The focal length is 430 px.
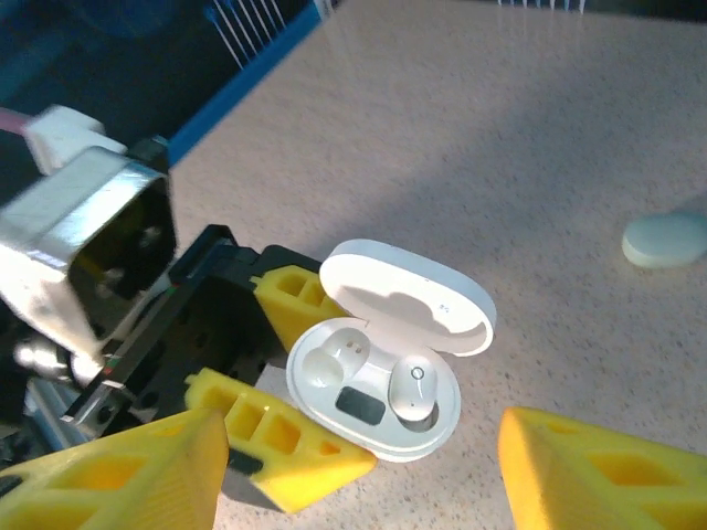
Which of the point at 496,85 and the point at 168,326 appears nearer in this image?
the point at 168,326

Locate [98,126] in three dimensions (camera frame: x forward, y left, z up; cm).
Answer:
(14.0, 8.4, 4.7)

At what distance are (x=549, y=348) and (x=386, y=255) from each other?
0.26 m

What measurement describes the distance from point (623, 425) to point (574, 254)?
0.467 ft

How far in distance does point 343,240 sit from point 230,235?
26.2 centimetres

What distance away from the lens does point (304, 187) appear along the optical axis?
516mm

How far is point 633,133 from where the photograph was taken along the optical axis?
416 mm

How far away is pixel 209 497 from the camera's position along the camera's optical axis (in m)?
0.09

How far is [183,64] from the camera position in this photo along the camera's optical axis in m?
0.64

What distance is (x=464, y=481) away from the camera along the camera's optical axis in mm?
310

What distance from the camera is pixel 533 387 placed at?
328 millimetres

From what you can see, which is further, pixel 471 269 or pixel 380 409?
pixel 471 269

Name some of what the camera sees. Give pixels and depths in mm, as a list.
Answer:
- earbud (414, 389): 138 mm

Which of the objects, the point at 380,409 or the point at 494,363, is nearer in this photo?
the point at 380,409

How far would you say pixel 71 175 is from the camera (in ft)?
0.38

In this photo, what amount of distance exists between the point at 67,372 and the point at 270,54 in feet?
2.22

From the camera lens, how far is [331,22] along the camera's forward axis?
0.69m

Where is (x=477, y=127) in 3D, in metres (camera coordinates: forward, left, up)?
(0.481, -0.137, 0.159)
